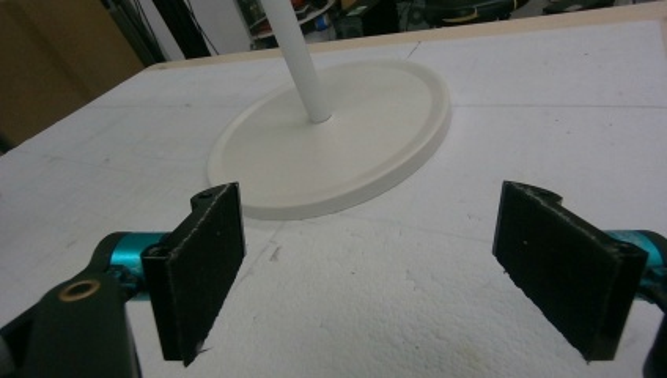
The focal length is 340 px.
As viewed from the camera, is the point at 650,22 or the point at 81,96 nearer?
the point at 650,22

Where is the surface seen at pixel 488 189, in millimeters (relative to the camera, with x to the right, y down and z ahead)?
(85, 1, 187)

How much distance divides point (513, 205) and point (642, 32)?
273mm

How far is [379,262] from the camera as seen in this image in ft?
0.57

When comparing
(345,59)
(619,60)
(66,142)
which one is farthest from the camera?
(66,142)

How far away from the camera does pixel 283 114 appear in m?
0.31

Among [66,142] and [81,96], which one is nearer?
[66,142]

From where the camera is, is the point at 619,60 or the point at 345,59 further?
the point at 345,59

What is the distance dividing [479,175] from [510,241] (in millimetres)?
111

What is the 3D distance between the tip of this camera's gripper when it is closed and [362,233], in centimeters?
8.2

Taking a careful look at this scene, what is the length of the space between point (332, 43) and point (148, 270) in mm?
449

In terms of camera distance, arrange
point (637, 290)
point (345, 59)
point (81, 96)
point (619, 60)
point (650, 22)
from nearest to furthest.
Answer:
point (637, 290), point (619, 60), point (650, 22), point (345, 59), point (81, 96)

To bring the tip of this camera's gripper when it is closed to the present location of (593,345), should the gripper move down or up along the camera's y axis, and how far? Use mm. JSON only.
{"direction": "down", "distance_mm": 25}

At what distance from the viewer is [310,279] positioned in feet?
0.59

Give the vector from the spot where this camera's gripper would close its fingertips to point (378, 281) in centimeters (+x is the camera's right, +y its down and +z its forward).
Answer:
(1.3, 3.8, 5.4)

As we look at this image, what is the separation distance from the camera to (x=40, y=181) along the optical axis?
0.41 m

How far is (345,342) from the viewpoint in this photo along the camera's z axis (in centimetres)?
14.8

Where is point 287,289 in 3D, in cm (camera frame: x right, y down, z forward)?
(-2.4, 5.3, 18.0)

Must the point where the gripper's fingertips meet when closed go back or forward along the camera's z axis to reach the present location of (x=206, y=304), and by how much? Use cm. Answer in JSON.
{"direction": "back", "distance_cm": 3.2}

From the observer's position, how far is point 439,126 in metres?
0.22

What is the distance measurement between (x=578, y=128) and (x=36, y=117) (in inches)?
75.99

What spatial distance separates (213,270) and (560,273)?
3.17 inches

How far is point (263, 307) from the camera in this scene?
0.17 meters

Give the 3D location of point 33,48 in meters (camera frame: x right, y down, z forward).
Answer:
(-1.274, -0.598, 1.448)

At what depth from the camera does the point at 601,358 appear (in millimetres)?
68

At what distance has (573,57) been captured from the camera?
258mm

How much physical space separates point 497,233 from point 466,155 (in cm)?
12.1
